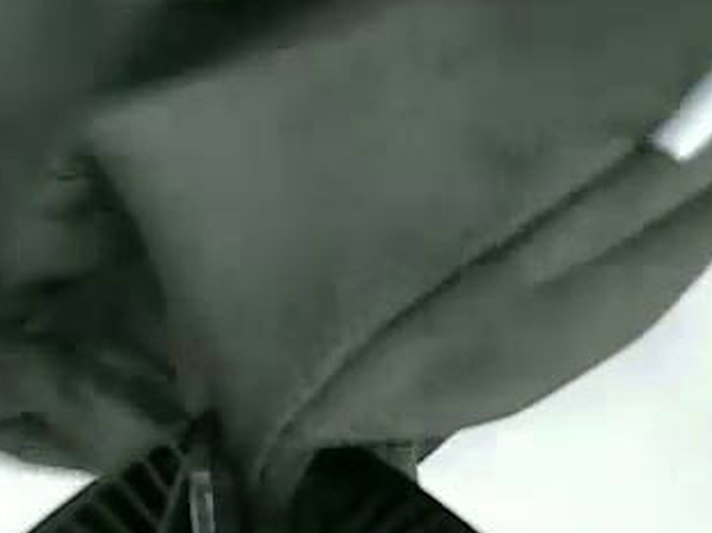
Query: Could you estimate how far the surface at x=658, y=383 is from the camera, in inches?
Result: The surface at x=658, y=383 sits about 9.7in away.
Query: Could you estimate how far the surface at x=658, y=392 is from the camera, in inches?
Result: The surface at x=658, y=392 sits about 9.7in away.
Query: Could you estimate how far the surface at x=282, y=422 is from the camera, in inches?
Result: The surface at x=282, y=422 sits about 5.1in away.
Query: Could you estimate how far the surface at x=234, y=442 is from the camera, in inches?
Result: The surface at x=234, y=442 sits about 5.2in away.
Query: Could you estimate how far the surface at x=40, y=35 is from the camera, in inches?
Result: The surface at x=40, y=35 sits about 8.5in away.
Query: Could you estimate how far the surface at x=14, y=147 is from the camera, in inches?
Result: The surface at x=14, y=147 sits about 8.6in away.
